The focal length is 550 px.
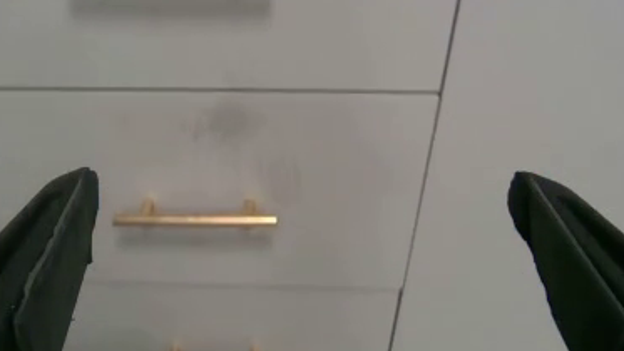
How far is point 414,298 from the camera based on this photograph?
0.629 meters

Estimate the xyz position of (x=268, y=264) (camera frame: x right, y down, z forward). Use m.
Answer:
(-0.047, 0.096, 0.582)

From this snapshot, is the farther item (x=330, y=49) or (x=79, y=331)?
(x=79, y=331)

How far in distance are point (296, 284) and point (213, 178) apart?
169mm

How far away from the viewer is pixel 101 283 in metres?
0.588

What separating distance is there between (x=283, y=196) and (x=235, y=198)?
0.047m

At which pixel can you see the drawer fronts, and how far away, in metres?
(194, 151), 0.491 metres

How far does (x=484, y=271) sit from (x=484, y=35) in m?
0.273

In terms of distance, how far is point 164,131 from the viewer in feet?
1.565

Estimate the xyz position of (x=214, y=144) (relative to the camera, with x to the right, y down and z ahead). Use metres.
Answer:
(-0.088, -0.028, 0.489)

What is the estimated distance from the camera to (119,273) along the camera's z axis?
0.579 meters

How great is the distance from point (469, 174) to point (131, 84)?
31.6 centimetres

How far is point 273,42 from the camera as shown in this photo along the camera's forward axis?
43.7cm

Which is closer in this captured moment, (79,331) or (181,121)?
(181,121)

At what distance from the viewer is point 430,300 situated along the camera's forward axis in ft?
2.076

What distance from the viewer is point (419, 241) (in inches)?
22.66

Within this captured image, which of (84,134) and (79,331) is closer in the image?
(84,134)

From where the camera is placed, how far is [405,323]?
0.656m
